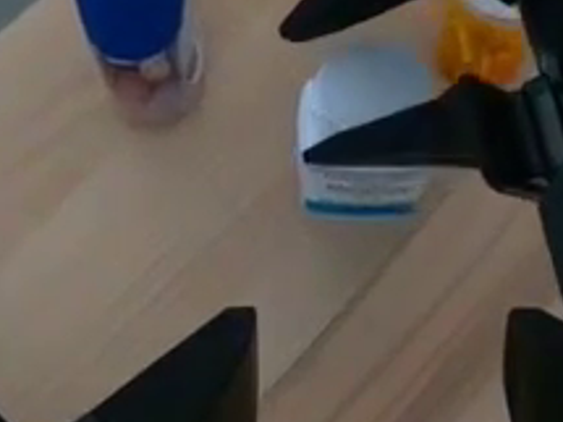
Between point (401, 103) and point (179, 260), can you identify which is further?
point (179, 260)

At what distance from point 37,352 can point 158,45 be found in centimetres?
12.8

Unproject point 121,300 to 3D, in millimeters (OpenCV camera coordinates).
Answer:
(-63, 35, 340)

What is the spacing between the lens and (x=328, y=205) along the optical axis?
0.323 m

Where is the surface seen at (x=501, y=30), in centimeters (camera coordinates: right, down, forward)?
(8.7, -7.1, 33.0)

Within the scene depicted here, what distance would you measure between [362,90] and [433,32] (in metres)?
0.125

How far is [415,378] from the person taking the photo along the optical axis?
0.473 metres

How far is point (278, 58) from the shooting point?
0.375 metres

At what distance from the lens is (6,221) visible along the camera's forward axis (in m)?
0.351

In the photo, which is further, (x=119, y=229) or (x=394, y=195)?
(x=119, y=229)

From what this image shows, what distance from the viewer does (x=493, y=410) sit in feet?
1.532

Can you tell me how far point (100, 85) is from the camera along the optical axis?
0.372m

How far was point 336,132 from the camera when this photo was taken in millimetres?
261

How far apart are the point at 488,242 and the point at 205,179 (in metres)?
0.212

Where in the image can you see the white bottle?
(352, 176)

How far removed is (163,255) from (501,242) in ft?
0.768

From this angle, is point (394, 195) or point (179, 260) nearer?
point (394, 195)

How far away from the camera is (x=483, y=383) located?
1.549ft
